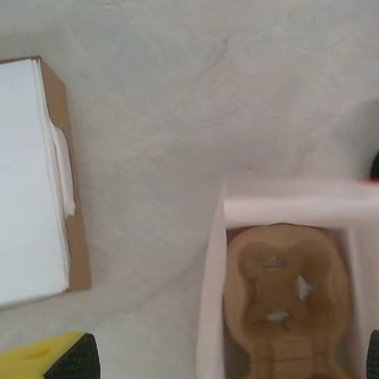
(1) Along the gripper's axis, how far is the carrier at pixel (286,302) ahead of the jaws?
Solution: Looks like 22.6 cm.
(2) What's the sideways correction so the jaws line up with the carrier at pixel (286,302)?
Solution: Maybe 5.2 cm to the right.
